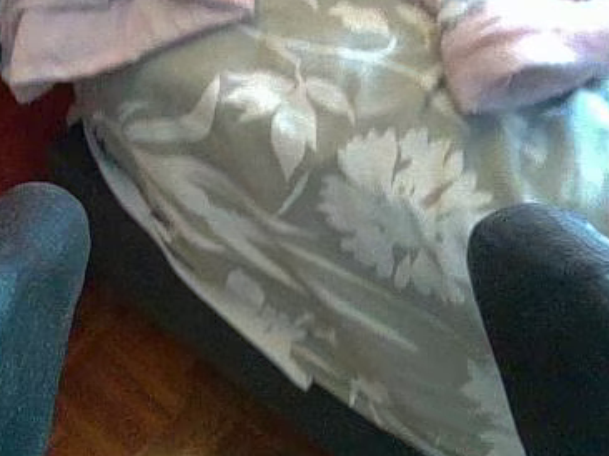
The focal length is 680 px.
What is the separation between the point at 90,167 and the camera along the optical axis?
59.8 centimetres

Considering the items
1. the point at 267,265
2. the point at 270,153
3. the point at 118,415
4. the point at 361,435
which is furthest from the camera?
the point at 118,415

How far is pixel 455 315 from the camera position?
399 mm

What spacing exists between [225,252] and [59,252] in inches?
16.47

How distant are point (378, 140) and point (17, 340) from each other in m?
0.334

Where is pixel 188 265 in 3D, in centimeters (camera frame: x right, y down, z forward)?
(-9.5, 3.0, 54.5)

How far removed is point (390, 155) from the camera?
385mm

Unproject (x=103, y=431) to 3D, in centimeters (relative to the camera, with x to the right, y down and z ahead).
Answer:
(-21.2, 21.5, 70.3)

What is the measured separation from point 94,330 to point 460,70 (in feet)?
1.851

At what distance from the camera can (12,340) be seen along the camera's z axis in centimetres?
6.6

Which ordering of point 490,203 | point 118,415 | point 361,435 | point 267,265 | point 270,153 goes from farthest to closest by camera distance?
point 118,415
point 361,435
point 267,265
point 270,153
point 490,203

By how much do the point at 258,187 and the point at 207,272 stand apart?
0.403 ft

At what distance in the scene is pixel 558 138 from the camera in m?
0.375

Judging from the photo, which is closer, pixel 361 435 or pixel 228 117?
pixel 228 117

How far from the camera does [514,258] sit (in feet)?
0.308

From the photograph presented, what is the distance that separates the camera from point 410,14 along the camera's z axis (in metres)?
0.421

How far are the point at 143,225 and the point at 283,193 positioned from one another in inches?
7.15

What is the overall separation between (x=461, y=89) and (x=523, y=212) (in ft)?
0.917

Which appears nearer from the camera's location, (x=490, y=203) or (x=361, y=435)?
(x=490, y=203)

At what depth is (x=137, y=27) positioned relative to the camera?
0.432 metres

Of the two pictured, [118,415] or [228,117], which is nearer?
[228,117]

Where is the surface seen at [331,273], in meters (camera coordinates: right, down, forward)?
(0.016, 0.029, 0.444)

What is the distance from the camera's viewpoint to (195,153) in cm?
46.0
